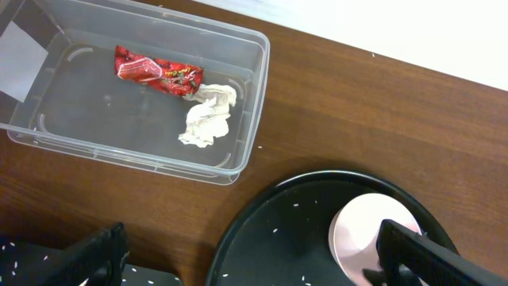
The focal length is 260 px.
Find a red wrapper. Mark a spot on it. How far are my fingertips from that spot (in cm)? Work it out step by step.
Where the fingertips would meet: at (252, 234), depth ≈ 9.5 cm
Red wrapper: at (173, 78), depth ≈ 38.0 cm
Forward = object depth - fingertip depth = 38.0 - 9.5 = 28.5 cm
Right of the fingertips ≈ -12.0 cm
Down from the fingertips ≈ -13.0 cm
Straight-line distance = √(forward² + right² + down²) = √(28.5² + (-12.0)² + (-13.0)²) = 33.5 cm
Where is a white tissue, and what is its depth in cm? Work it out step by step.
Location: (216, 95)
Edge pixels: (203, 146), (211, 85)
Size in pixels = √((211 - 203)² + (146 - 85)²) = 62 px
Real size ≈ 9.1 cm
Distance = focal length × real size / size in pixels = 260 × 9.1 / 62 = 38.2 cm
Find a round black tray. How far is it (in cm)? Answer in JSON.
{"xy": [274, 253], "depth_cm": 34.9}
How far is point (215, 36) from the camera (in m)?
0.352
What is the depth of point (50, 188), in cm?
34.1
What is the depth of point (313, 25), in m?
0.451
